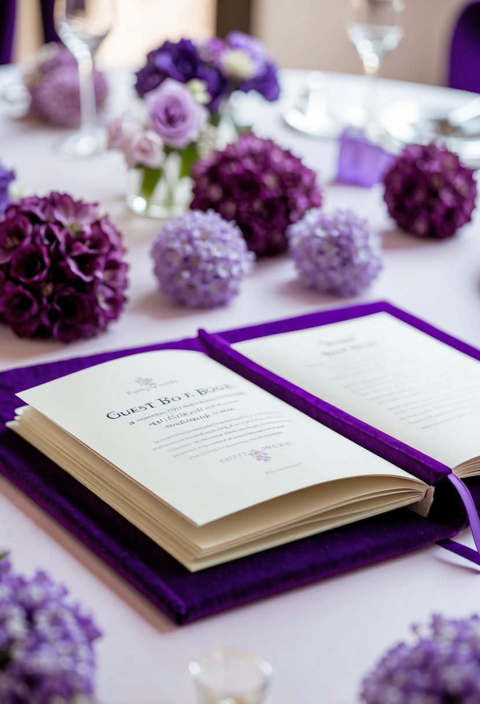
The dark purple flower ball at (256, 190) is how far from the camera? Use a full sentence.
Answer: The distance from the camera to the dark purple flower ball at (256, 190) is 1.28 meters.
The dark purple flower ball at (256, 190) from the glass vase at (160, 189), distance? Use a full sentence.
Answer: The actual distance between the dark purple flower ball at (256, 190) and the glass vase at (160, 189) is close to 0.14 meters.
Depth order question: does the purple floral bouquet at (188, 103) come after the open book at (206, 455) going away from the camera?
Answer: yes
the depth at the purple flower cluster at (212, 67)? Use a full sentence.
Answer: The camera's distance to the purple flower cluster at (212, 67) comes out to 1.44 meters.
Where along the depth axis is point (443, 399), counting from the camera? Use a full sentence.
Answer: Point (443, 399) appears at a camera distance of 1.03 meters.
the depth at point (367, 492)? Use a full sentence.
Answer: Looking through the camera, point (367, 492) is about 0.94 meters away.
